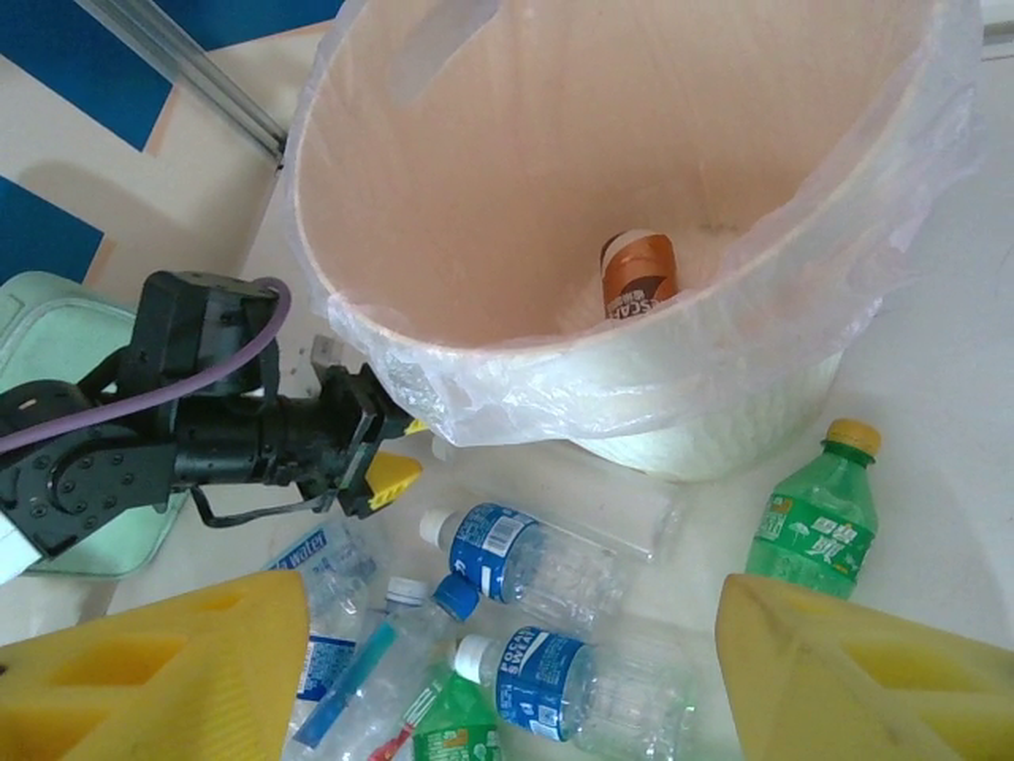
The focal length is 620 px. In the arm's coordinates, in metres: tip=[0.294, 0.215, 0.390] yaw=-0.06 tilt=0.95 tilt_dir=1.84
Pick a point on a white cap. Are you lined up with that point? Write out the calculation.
White cap: pixel (469, 653)
Spot straight below the gripper: (743, 640)
Gap right in the picture ~ -0.178 m
Gap up in the picture ~ -0.009 m
Picture right, in the arm's axes = (cos(yaw), sin(yaw)) = (cos(-0.06), sin(-0.06)) = (0.998, -0.060)
Picture up, in the arm's axes = (-sin(yaw), cos(yaw)) = (0.060, 0.998)
Move = gap right * picture right + gap up * picture up = -0.178 * (0.998, -0.060) + (-0.009) * (0.060, 0.998) = (-0.178, 0.002) m
Target = tip + move = (0.294, 0.215) + (-0.178, 0.002) = (0.116, 0.217) m
Length of the move = sqrt((-0.178)**2 + 0.002**2) = 0.178 m
Lined up (within 0.02 m)? 0.178 >= 0.02, so no
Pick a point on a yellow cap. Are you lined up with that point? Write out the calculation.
Yellow cap: pixel (846, 432)
Spot straight below the gripper: (743, 640)
Gap right in the picture ~ 0.081 m
Gap up in the picture ~ 0.119 m
Picture right, in the arm's axes = (cos(yaw), sin(yaw)) = (cos(-0.06), sin(-0.06)) = (0.998, -0.060)
Picture up, in the arm's axes = (-sin(yaw), cos(yaw)) = (0.060, 0.998)
Move = gap right * picture right + gap up * picture up = 0.081 * (0.998, -0.060) + 0.119 * (0.060, 0.998) = (0.088, 0.114) m
Target = tip + move = (0.294, 0.215) + (0.088, 0.114) = (0.382, 0.329) m
Length of the move = sqrt(0.088**2 + 0.114**2) = 0.144 m
Lined up (within 0.02 m)? 0.144 >= 0.02, so no
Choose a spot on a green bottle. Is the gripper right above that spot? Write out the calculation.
Green bottle: pixel (455, 730)
Spot straight below the gripper: (743, 640)
Gap right in the picture ~ -0.184 m
Gap up in the picture ~ -0.056 m
Picture right, in the arm's axes = (cos(yaw), sin(yaw)) = (cos(-0.06), sin(-0.06)) = (0.998, -0.060)
Picture up, in the arm's axes = (-sin(yaw), cos(yaw)) = (0.060, 0.998)
Move = gap right * picture right + gap up * picture up = -0.184 * (0.998, -0.060) + (-0.056) * (0.060, 0.998) = (-0.187, -0.045) m
Target = tip + move = (0.294, 0.215) + (-0.187, -0.045) = (0.107, 0.170) m
Length of the move = sqrt((-0.187)**2 + (-0.045)**2) = 0.192 m
Lined up (within 0.02 m)? 0.192 >= 0.02, so no
